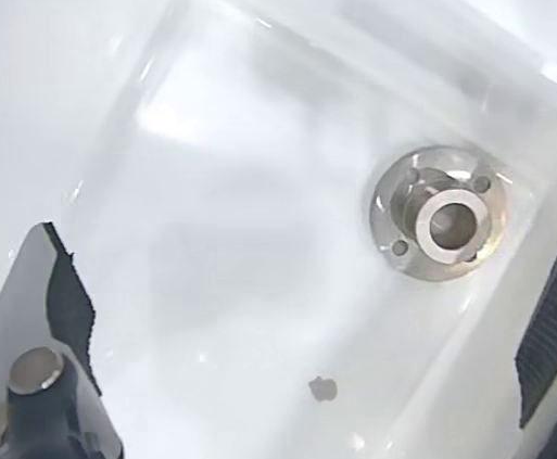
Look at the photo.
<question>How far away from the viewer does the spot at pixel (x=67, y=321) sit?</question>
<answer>10.1 centimetres.</answer>
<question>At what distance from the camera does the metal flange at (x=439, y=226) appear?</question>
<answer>22.3 centimetres.</answer>
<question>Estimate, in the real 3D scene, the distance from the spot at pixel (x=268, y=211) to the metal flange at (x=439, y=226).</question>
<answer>7.4 centimetres.</answer>
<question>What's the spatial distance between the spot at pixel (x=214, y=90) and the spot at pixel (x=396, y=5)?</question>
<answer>8.2 centimetres.</answer>
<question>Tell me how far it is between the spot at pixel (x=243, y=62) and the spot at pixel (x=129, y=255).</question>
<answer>9.4 centimetres.</answer>
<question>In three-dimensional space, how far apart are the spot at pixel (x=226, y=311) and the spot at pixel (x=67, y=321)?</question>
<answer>13.9 centimetres.</answer>
